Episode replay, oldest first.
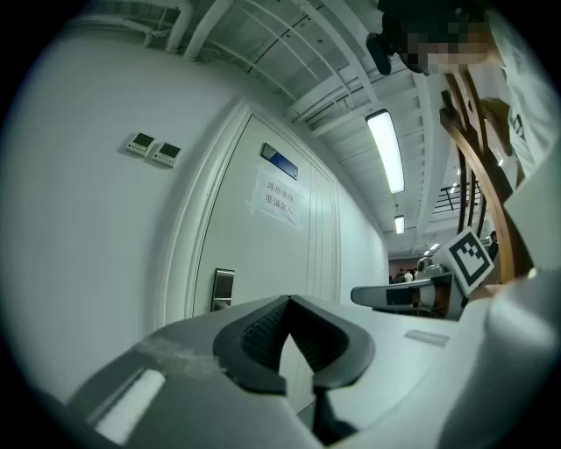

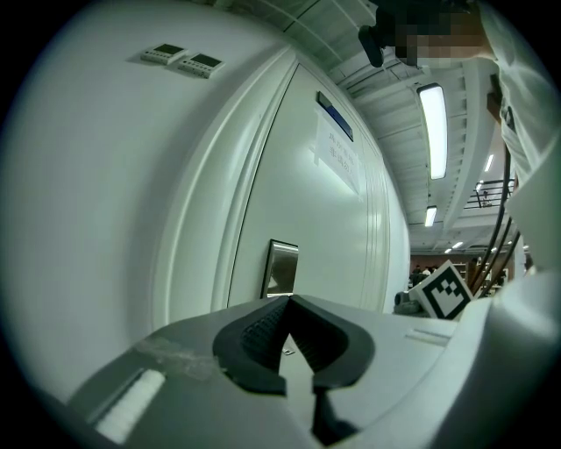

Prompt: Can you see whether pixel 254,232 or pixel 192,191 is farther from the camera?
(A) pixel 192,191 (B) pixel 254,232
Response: (B) pixel 254,232

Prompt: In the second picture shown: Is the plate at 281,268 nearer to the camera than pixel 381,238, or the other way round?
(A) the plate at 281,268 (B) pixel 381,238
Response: (A) the plate at 281,268

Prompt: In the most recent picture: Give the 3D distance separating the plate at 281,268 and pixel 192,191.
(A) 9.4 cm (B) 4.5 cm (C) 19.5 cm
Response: (C) 19.5 cm

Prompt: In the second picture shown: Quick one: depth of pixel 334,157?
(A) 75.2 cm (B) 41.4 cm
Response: (B) 41.4 cm

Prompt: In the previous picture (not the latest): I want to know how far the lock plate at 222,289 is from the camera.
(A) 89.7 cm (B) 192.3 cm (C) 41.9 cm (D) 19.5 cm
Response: (C) 41.9 cm

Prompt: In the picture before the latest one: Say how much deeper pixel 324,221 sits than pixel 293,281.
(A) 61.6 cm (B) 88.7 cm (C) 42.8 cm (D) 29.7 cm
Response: (D) 29.7 cm

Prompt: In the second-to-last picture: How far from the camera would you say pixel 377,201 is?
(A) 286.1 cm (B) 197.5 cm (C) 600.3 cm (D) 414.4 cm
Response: (B) 197.5 cm

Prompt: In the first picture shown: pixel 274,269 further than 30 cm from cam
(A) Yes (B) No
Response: (A) Yes

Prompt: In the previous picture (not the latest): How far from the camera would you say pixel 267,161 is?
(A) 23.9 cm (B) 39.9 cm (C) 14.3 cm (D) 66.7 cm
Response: (D) 66.7 cm

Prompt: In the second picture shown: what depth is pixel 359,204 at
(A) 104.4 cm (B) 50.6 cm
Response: (B) 50.6 cm

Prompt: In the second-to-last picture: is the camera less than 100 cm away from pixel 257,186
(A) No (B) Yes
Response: (B) Yes

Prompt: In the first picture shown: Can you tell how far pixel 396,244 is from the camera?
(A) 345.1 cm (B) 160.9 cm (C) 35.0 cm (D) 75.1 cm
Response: (A) 345.1 cm

